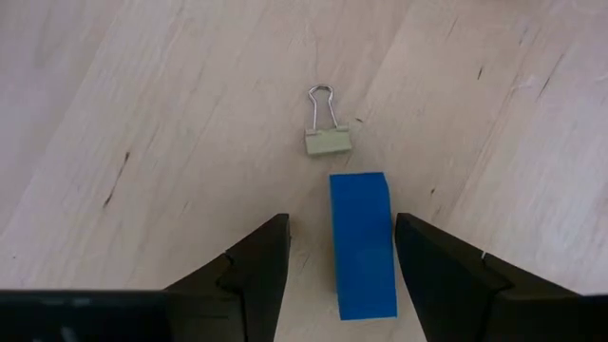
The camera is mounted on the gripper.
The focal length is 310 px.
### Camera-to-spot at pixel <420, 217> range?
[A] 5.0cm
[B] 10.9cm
B

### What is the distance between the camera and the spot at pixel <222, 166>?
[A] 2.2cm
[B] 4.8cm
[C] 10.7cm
C

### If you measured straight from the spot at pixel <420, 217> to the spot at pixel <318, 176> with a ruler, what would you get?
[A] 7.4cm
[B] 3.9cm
B

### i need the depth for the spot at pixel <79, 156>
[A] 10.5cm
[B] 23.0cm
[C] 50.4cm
A

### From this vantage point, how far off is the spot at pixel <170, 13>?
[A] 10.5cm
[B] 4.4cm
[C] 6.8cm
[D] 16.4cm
A

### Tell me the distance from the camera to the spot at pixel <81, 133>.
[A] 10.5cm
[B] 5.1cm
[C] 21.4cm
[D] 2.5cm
A

